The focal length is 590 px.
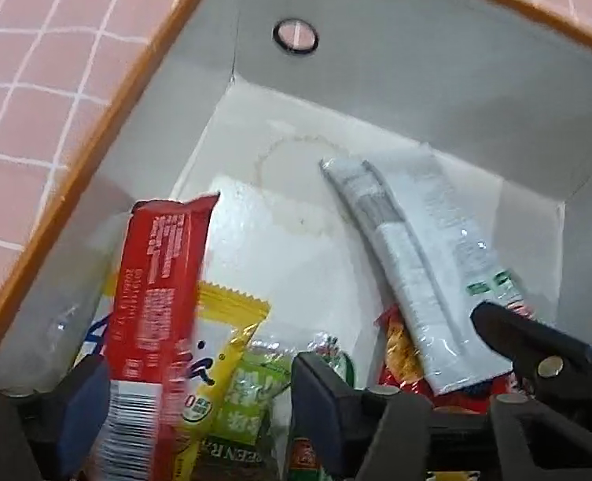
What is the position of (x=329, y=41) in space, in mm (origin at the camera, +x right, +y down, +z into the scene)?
(18, -96, 273)

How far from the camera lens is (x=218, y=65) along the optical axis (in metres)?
0.265

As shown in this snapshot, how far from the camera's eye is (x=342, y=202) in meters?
0.290

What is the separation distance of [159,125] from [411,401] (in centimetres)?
14.3

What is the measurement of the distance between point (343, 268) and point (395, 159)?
0.067 metres

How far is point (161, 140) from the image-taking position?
0.215 metres

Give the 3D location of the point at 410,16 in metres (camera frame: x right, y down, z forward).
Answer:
(0.054, -0.099, 0.247)

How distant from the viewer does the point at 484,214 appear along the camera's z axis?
0.998 feet

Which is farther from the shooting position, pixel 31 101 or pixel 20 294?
pixel 31 101

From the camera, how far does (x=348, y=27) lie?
0.262m

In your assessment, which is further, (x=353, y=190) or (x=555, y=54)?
(x=353, y=190)

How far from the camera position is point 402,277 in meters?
0.248

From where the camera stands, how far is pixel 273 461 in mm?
205

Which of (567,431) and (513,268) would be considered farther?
(513,268)

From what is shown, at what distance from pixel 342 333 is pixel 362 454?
15.9 cm

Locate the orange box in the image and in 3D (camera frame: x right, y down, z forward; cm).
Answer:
[432,79], at (6.9, -7.7, 27.6)

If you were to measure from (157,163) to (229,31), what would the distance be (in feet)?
0.267

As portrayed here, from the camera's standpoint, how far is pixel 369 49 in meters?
0.271
